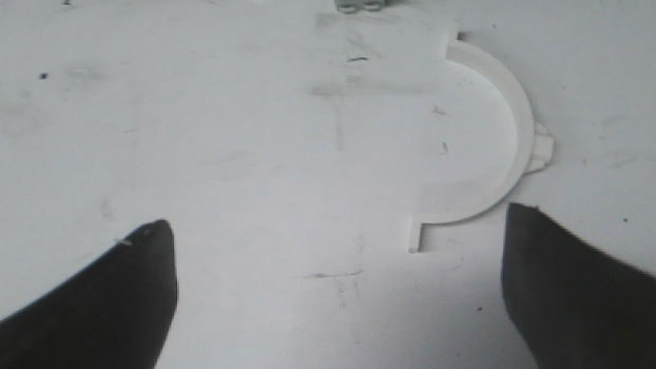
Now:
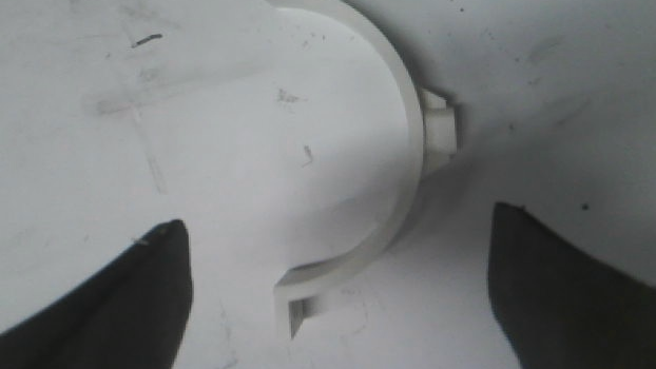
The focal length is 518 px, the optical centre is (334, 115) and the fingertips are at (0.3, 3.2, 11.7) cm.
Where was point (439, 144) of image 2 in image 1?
[540, 154]
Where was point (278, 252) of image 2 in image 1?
[410, 202]
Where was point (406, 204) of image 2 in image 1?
[507, 187]
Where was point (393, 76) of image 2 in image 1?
[513, 115]
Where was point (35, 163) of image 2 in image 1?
[260, 113]
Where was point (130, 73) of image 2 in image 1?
[340, 75]
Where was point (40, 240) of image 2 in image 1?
[246, 161]
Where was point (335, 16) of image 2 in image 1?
[485, 70]
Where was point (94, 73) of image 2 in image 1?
[317, 70]
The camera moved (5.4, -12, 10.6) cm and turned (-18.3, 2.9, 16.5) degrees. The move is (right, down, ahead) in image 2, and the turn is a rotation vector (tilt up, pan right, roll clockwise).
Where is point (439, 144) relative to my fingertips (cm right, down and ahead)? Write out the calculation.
Match in image 1: (540, 154)
Lens distortion: small
With the camera's turn undone = (540, 154) rotated by (18.3, -2.9, -16.5) degrees = (497, -70)
Shift in y = -70 − 144 = -214 px
Pixels from centre = -70 − 115 = -185 px
Depth = (focal length × move down − pixels from centre × move ahead) ÷ shift = (518 × (-12) − (-185) × 10.6) ÷ (-214) = (-6216 − (-1961)) ÷ (-214) = -4255 ÷ (-214) = 19.9 cm
Right of the camera = (x − centre x) × depth ÷ focal length = (439 − 334) × 19.9 ÷ 518 = 4.0 cm
Down from the camera = (y − centre y) × depth ÷ focal length = (144 − 115) × 19.9 ÷ 518 = 1.1 cm
Offset = (right, down, depth) − fingertips = (4.0, 1.1, 19.9) − (0.3, 3.2, 11.7) = (3.7, -2.1, 8.2) cm
Between the fingers? no
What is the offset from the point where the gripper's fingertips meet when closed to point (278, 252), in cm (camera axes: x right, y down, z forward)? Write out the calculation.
Match in image 1: (410, 202)
Lens distortion: small
With the camera's turn undone = (410, 202) rotated by (18.3, -2.9, -16.5) degrees = (381, 16)
Shift in y = 16 − 252 = -236 px
Pixels from centre = 16 − 115 = -99 px
Depth = (focal length × move down − pixels from centre × move ahead) ÷ shift = (518 × (-12) − (-99) × 10.6) ÷ (-236) = (-6216 − (-1049.4)) ÷ (-236) = -5166.6 ÷ (-236) = 21.9 cm
Right of the camera = (x − centre x) × depth ÷ focal length = (278 − 334) × 21.9 ÷ 518 = -2.4 cm
Down from the camera = (y − centre y) × depth ÷ focal length = (252 − 115) × 21.9 ÷ 518 = 5.8 cm
Offset = (right, down, depth) − fingertips = (-2.4, 5.8, 21.9) − (0.3, 3.2, 11.7) = (-2.7, 2.6, 10.2) cm
Between the fingers? no
